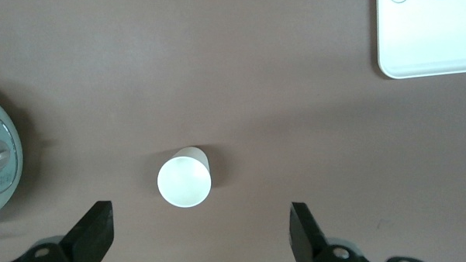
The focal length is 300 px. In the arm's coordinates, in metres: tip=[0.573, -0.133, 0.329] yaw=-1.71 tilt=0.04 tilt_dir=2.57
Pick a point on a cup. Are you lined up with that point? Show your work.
Cup: at (184, 177)
Spot straight below the gripper: (217, 117)
Gap right in the image ≈ -0.046 m
Gap up in the image ≈ -0.072 m
Image right, in the arm's axes = (cos(yaw), sin(yaw)) = (cos(-1.71), sin(-1.71)) = (-0.139, -0.990)
Image up, in the arm's axes = (-sin(yaw), cos(yaw)) = (0.990, -0.139)
Move = gap right · image right + gap up · image up = -0.046 · (-0.139, -0.990) + (-0.072) · (0.990, -0.139) = (-0.065, 0.056) m
Target = tip + move = (0.573, -0.133) + (-0.065, 0.056) = (0.508, -0.077) m
Distance to move = √((-0.065)² + 0.056²) = 0.086 m
Lined up (within 0.02 m)? 0.086 ≥ 0.02, so no
